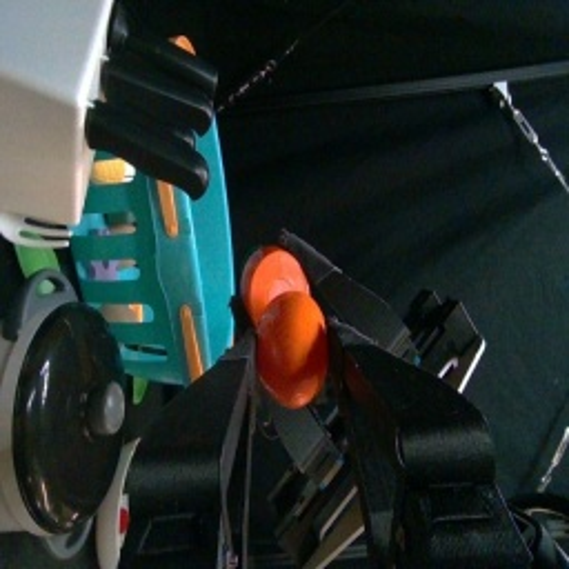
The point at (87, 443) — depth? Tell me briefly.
Relative to the camera, the point at (87, 443) sits at a depth of 9.1 in.
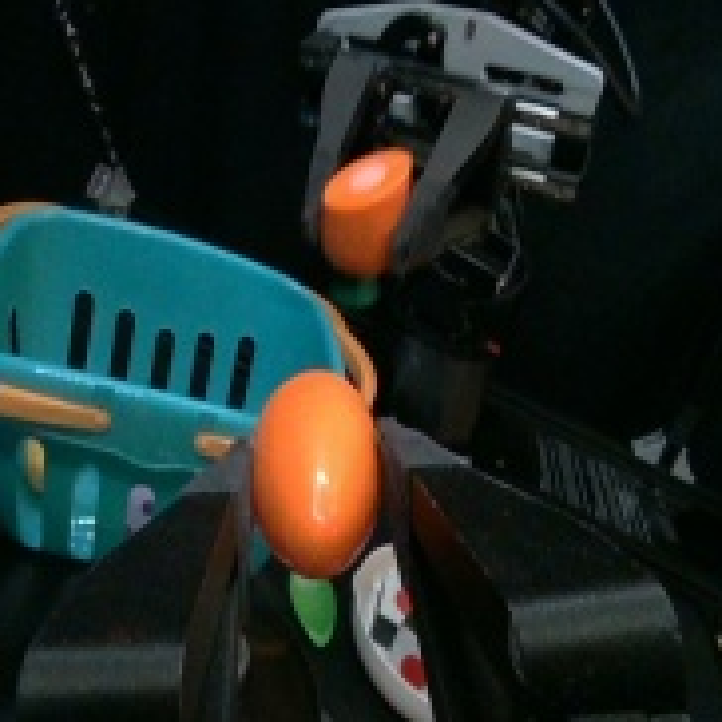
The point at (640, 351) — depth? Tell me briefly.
Relative to the camera, the point at (640, 351) sits at a depth of 31.7 in.
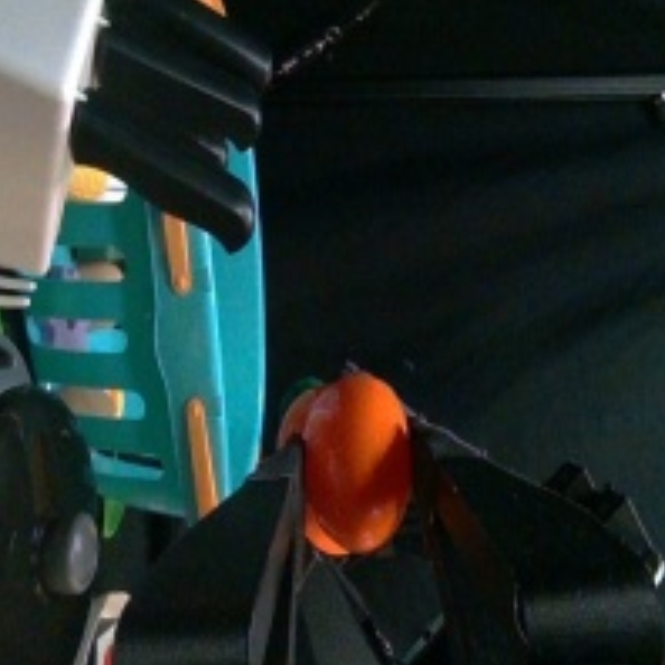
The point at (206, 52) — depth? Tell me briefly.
Relative to the camera, the point at (206, 52) sits at a depth of 7.3 in.
